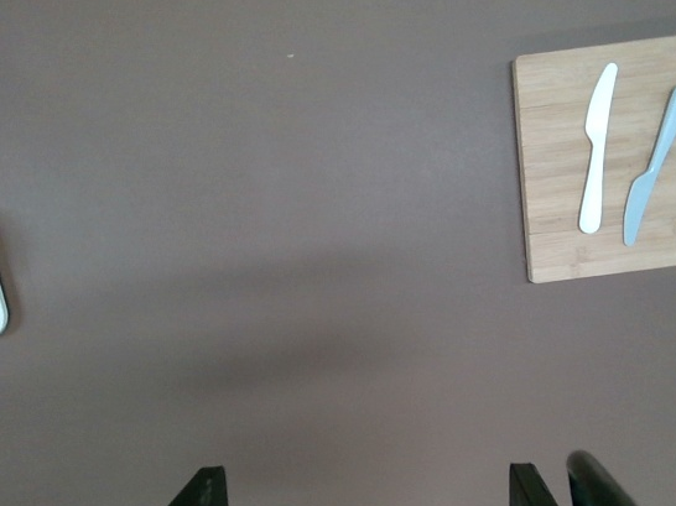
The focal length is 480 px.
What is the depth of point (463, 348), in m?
0.556
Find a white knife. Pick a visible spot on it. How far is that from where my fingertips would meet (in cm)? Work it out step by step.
Where the fingertips would meet: pixel (367, 471), depth ≈ 16.4 cm
White knife: pixel (598, 115), depth ≈ 50.0 cm
Ahead = object depth − fingertip depth = 50.0 − 16.4 = 33.6 cm
Right of the fingertips ≈ 22.0 cm
Down from the fingertips ≈ -25.1 cm
Straight-line distance = √(ahead² + right² + down²) = √(33.6² + 22.0² + (-25.1)²) = 47.4 cm
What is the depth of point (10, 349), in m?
0.542
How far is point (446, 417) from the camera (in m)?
0.571
